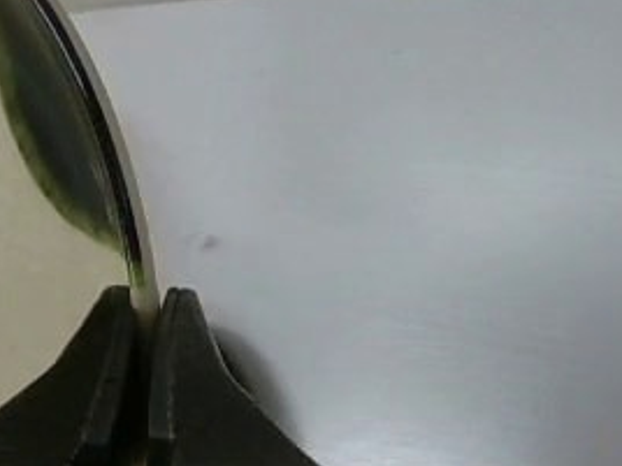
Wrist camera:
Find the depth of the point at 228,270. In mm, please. about 463 millimeters
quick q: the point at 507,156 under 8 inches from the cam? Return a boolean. false
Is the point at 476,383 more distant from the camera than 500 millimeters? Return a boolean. false
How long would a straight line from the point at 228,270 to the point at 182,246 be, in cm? about 3.6 centimeters
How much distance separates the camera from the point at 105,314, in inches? about 4.9 inches
